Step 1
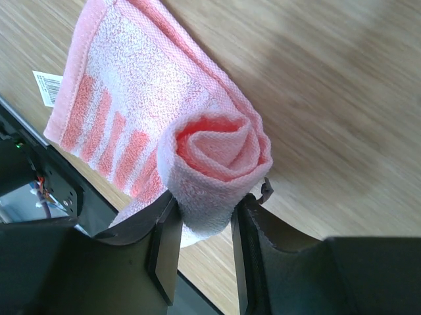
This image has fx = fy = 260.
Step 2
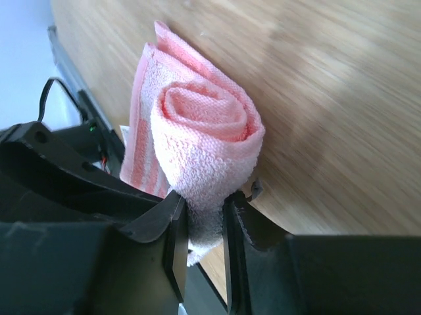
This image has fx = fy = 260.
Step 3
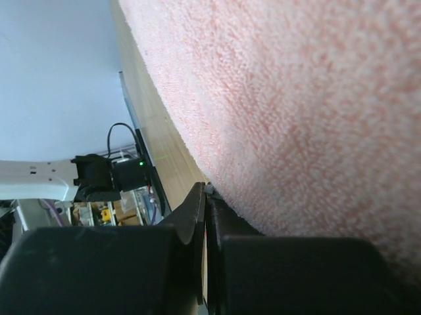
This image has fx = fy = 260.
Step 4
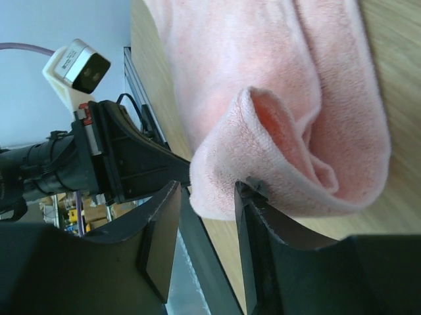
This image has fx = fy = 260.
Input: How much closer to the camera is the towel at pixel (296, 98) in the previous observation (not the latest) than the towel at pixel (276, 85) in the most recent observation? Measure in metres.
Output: 0.093 meters
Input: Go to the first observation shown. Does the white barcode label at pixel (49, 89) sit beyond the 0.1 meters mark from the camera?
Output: yes
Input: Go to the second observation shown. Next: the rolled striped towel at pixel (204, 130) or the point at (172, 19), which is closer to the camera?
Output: the rolled striped towel at pixel (204, 130)
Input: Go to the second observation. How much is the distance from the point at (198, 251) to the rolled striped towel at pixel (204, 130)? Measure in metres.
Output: 0.072 meters
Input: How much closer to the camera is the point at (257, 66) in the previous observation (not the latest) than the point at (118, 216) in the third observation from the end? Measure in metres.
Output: 0.108 meters
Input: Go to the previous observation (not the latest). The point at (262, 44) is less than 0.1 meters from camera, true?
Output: yes
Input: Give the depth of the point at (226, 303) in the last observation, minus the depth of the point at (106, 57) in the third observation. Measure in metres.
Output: -0.323 meters
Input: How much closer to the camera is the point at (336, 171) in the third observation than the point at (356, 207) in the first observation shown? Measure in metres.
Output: 0.065 meters
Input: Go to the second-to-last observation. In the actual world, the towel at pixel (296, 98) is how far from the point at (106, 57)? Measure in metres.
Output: 0.688 meters
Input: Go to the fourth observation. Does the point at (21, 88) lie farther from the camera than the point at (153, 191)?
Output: yes
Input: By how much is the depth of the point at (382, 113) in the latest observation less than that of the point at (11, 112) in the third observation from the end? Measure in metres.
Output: 0.476 meters
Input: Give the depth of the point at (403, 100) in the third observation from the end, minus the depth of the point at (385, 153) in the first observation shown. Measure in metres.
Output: -0.029 meters
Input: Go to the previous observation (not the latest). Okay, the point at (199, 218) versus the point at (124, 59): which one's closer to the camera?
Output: the point at (199, 218)
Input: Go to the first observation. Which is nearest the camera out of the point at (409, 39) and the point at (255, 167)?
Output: the point at (409, 39)
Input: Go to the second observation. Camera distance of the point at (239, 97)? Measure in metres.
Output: 0.130 meters
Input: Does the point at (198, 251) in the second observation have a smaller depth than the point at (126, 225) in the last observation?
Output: no
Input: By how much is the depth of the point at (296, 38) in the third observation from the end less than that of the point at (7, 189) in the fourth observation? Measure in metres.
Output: 0.112 meters
